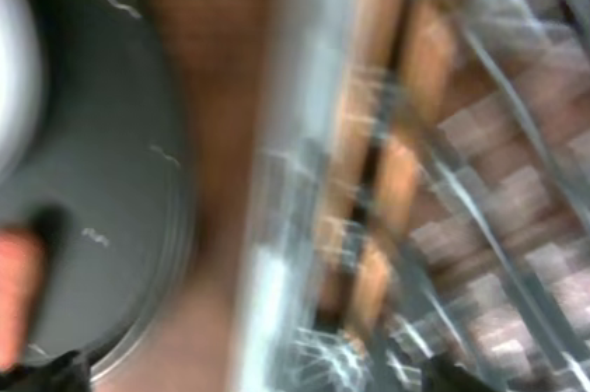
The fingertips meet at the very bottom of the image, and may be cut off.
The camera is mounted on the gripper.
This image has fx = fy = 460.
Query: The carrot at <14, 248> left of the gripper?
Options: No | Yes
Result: Yes
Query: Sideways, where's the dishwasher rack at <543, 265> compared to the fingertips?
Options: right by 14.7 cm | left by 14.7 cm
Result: right by 14.7 cm
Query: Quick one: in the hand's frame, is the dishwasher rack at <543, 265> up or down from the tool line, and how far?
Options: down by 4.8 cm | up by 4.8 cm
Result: down by 4.8 cm
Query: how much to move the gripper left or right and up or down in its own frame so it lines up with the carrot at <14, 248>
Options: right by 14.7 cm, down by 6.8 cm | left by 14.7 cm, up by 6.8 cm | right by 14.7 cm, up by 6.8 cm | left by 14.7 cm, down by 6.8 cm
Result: left by 14.7 cm, down by 6.8 cm
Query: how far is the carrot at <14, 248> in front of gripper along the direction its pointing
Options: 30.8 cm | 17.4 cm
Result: 17.4 cm
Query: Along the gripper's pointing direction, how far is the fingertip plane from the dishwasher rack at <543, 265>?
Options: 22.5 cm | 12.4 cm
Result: 12.4 cm
